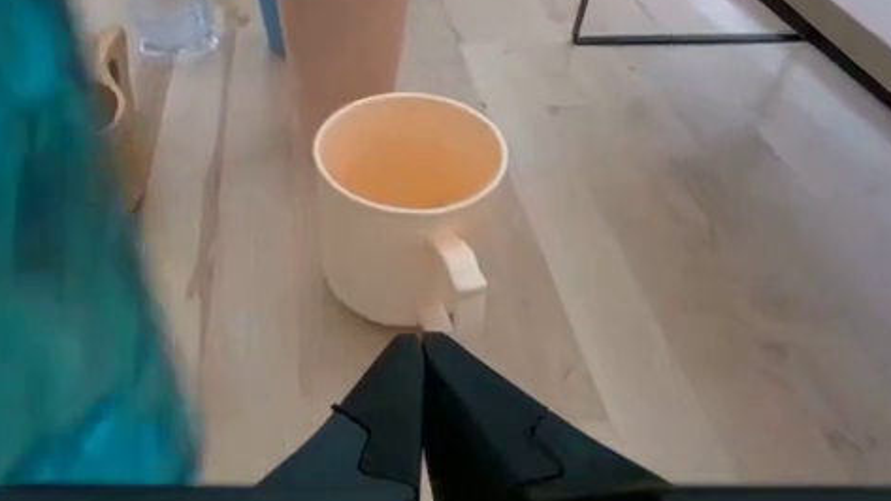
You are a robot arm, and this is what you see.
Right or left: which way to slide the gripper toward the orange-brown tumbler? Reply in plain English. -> Easy: left.
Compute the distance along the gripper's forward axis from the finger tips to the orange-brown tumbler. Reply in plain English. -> It's 235 mm.
